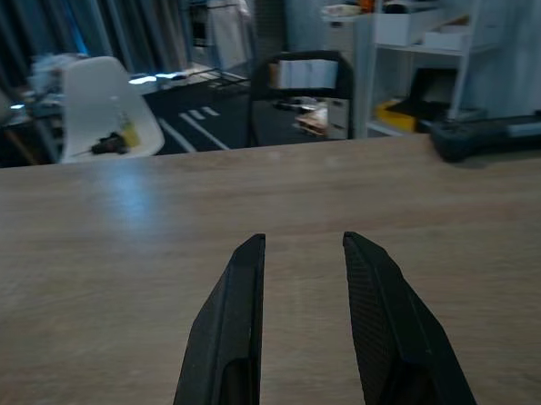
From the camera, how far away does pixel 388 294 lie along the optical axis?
0.077 meters

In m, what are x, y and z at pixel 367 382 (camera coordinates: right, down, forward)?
(0.021, 0.039, 0.080)

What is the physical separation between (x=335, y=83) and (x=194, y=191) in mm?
917

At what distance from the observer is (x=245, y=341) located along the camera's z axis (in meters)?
0.067

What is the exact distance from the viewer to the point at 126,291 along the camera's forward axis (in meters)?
0.323

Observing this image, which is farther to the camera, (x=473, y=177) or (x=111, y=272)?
(x=473, y=177)

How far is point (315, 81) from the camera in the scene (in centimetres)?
125.4

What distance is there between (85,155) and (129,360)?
1345 millimetres

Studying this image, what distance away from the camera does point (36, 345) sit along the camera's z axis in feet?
0.915

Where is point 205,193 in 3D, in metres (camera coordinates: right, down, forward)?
(-0.082, -0.011, 0.467)

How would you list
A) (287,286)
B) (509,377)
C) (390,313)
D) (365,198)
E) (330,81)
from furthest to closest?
(330,81)
(365,198)
(287,286)
(509,377)
(390,313)

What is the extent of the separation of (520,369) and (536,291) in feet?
0.251

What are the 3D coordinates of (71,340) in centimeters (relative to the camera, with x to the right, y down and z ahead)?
(-15.2, 10.6, 28.0)

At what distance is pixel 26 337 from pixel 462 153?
1.619ft

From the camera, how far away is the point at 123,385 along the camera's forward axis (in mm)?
242

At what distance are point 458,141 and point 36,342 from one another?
0.484 metres

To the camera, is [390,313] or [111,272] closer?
[390,313]

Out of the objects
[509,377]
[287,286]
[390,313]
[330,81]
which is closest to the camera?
[390,313]

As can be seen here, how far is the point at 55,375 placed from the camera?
0.835 ft

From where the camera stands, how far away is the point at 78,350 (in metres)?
0.270

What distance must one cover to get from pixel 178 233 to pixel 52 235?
0.155 metres

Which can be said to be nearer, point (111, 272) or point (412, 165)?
point (111, 272)

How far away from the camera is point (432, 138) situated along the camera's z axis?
504 mm
